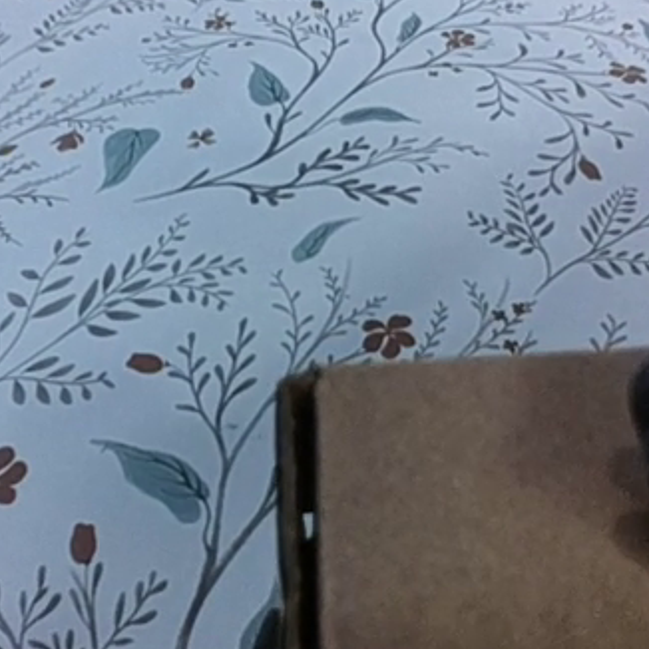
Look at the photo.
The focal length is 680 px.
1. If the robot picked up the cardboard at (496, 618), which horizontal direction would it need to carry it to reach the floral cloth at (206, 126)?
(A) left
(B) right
(A) left
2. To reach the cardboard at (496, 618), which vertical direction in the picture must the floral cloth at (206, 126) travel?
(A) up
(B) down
(B) down
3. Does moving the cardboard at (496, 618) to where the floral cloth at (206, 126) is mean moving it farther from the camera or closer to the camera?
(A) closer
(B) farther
(B) farther
